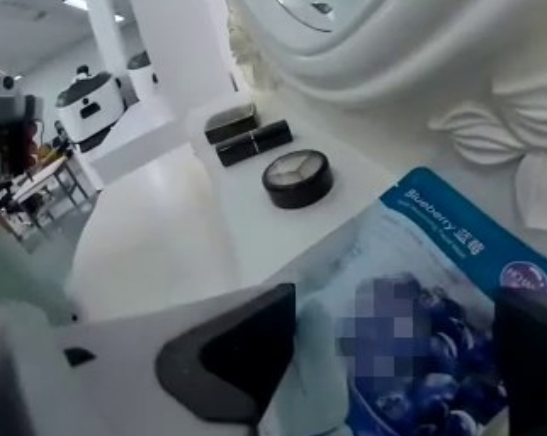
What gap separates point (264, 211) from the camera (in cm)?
19.7

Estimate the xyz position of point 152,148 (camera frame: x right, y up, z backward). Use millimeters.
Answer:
(-466, 239, -987)

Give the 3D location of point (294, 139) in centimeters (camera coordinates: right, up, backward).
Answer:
(1.8, 7.8, -25.5)

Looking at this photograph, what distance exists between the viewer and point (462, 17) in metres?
0.048

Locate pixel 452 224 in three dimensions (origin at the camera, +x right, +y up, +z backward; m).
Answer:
(0.080, -0.006, -0.099)

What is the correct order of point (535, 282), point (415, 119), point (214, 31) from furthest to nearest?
1. point (214, 31)
2. point (415, 119)
3. point (535, 282)

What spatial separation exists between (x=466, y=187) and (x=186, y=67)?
0.982m

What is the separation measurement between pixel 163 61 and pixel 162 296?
0.841 metres

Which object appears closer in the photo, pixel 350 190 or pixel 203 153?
pixel 350 190

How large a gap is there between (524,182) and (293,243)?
13.1 centimetres

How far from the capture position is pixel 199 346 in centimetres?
6.3

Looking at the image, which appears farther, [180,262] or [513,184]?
[180,262]

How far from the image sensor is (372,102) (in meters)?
0.127

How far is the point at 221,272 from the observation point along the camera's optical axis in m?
0.270

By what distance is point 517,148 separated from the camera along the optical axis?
0.207ft

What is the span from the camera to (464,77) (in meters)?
0.067

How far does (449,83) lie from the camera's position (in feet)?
0.247

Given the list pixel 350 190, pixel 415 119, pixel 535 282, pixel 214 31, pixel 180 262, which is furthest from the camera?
pixel 214 31

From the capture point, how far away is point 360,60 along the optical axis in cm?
11.0

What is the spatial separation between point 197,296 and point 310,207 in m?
0.151

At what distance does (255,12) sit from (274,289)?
270mm

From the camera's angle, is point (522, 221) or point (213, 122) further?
point (213, 122)

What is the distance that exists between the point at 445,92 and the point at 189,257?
299 millimetres
